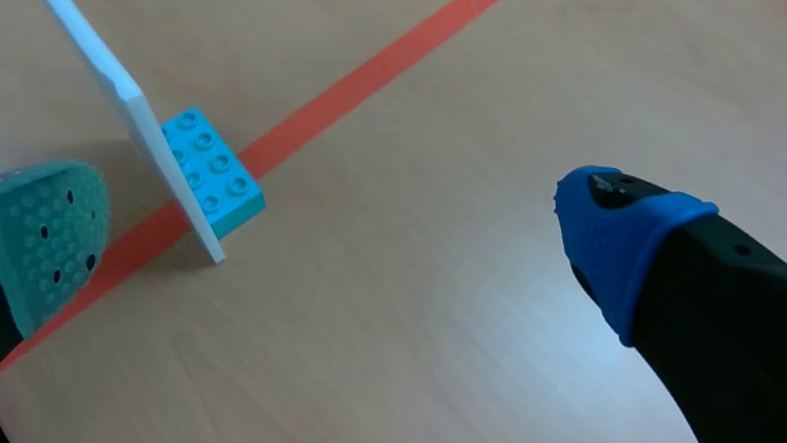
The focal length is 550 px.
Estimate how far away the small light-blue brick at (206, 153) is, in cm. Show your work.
Real size ≈ 6.7 cm
Edges: (184, 111), (243, 222)
Size in pixels = √((243 − 184)² + (222 − 111)²) = 126 px
Distance from the camera = focal length × real size ÷ size in pixels = 550 × 6.7 ÷ 126 = 29.2 cm
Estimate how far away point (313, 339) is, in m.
0.263
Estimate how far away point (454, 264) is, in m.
0.281
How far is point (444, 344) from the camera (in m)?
0.263
